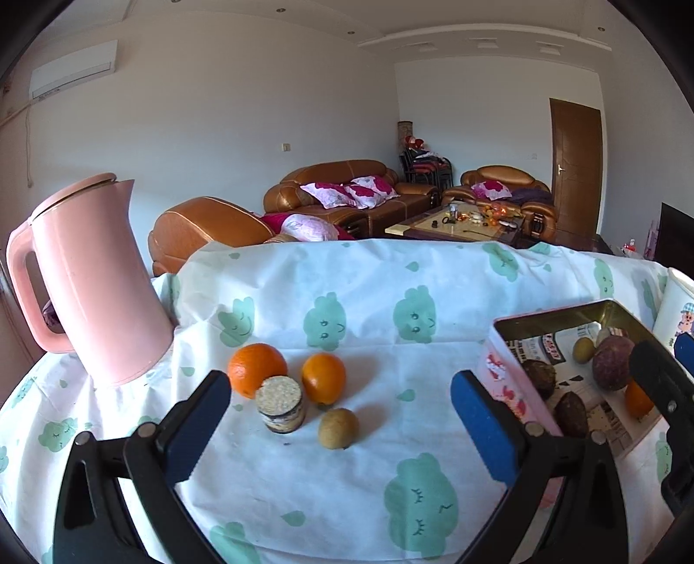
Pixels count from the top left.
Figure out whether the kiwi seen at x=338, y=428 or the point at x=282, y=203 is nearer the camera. Looks like the kiwi seen at x=338, y=428.
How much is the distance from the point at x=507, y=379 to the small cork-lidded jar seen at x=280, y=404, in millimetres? About 158 millimetres, straight-line.
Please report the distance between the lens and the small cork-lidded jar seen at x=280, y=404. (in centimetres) Around 15.9 centimetres.
